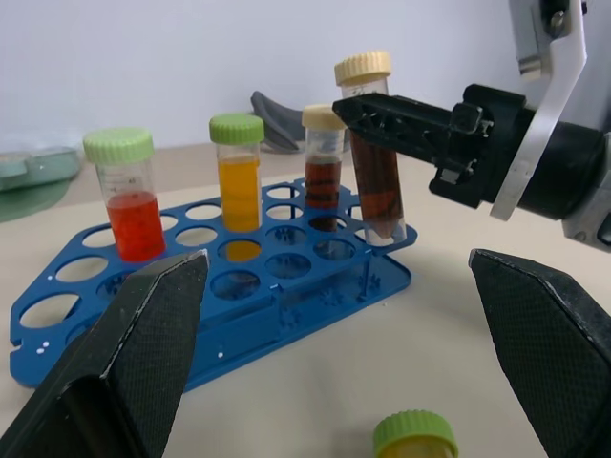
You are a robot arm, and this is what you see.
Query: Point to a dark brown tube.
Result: (324, 169)
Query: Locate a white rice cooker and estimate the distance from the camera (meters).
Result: I can't answer that: there isn't a white rice cooker in the photo.
